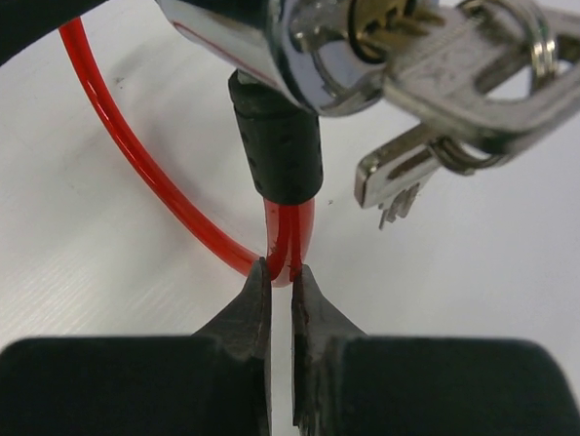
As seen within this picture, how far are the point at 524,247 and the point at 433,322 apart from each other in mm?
85

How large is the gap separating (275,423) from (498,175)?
220mm

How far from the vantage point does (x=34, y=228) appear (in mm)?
224

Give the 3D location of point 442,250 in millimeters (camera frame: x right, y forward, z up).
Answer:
(97, 245, -21)

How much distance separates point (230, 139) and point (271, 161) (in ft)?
0.594

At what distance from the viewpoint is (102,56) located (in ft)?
0.894

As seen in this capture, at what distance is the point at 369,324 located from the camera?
22.3 centimetres

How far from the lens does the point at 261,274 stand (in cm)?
12.8

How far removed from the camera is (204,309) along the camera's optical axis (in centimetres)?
21.7

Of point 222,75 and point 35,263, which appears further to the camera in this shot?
point 222,75

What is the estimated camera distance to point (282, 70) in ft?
0.207

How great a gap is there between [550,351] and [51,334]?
0.950 feet

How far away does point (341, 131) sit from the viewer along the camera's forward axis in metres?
0.269

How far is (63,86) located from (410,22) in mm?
271

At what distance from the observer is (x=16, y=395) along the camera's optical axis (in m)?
0.031

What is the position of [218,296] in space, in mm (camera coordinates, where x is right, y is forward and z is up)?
(-41, 220, -45)

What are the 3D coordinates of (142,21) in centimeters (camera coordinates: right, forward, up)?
(-11.1, 28.7, 14.8)

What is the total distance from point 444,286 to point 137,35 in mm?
278

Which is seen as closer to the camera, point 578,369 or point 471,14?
point 471,14

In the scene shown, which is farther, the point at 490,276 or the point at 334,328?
the point at 490,276

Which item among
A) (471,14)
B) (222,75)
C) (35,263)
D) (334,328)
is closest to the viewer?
(471,14)

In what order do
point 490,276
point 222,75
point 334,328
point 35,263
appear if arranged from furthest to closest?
point 222,75, point 490,276, point 35,263, point 334,328

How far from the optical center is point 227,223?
23.7 cm
